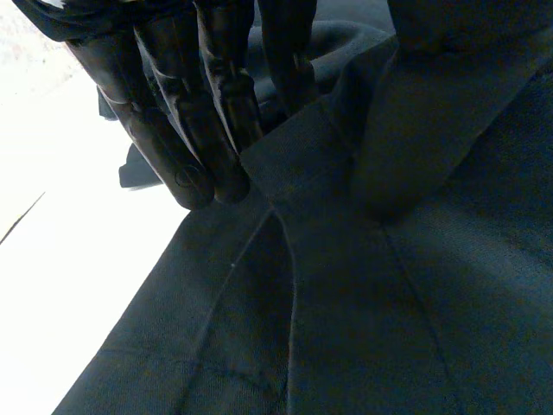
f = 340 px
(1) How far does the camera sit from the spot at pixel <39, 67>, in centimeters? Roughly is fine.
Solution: 54 centimeters
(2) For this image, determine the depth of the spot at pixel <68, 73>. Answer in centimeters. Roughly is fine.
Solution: 57 centimeters
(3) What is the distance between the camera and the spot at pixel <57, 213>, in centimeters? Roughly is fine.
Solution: 27 centimeters
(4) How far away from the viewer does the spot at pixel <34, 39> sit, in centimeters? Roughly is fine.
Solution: 53 centimeters
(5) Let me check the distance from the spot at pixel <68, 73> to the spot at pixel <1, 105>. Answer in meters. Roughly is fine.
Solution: 0.11 meters
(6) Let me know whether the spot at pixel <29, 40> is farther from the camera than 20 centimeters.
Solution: yes
